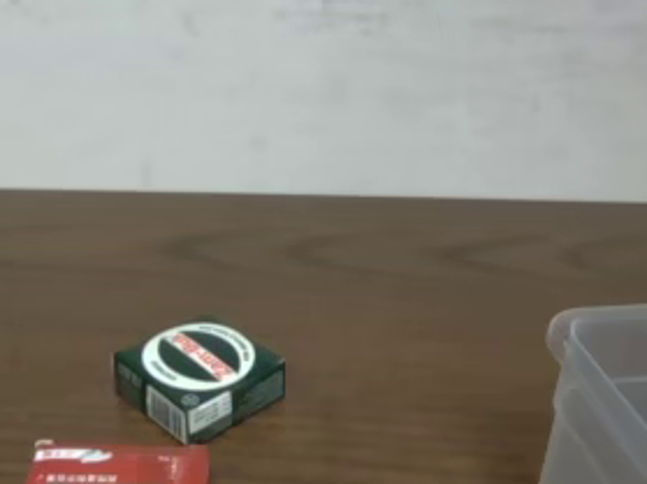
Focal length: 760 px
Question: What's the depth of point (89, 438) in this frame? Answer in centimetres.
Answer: Point (89, 438) sits about 34.9 cm away.

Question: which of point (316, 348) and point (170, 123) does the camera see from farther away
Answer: That would be point (170, 123).

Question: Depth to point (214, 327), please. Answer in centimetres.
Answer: Around 39.1 cm.

